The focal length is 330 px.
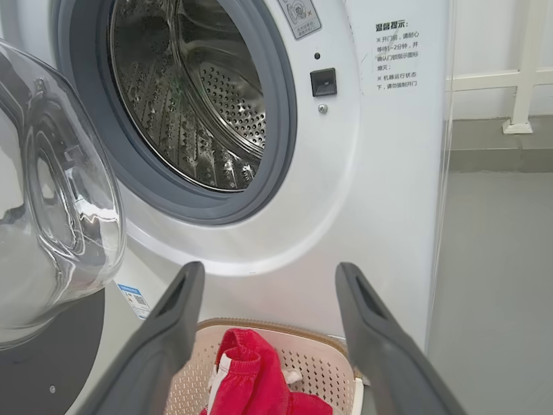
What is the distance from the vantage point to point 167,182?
1.693ft

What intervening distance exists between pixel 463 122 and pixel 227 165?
2.716 feet

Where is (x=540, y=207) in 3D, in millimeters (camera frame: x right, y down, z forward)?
(625, -1, 804)

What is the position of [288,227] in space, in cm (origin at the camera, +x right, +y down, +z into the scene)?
(1.4, 2.5, 41.3)

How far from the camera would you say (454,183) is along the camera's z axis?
3.106 feet

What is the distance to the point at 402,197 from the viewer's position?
1.024 ft

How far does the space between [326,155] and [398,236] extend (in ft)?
0.357

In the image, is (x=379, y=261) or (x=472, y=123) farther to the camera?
(x=472, y=123)

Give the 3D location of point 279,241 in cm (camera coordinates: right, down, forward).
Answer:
(0.3, 4.5, 43.2)

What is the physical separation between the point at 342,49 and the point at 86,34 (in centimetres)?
33.9

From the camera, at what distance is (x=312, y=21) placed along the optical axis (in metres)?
0.281

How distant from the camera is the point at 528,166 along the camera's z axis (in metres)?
0.902

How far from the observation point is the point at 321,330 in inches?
18.38

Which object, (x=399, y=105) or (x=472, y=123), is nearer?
(x=399, y=105)

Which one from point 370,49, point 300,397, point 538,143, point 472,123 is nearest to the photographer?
point 370,49

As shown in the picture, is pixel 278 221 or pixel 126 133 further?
pixel 126 133

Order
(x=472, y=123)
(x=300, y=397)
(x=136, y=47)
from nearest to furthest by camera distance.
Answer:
(x=300, y=397) → (x=136, y=47) → (x=472, y=123)

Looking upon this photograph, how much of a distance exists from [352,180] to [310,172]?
0.053 m

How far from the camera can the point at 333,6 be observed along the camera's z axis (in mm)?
266

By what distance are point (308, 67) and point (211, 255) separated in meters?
0.312

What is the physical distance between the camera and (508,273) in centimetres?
66.1

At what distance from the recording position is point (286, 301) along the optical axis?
464 millimetres

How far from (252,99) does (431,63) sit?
0.475 meters
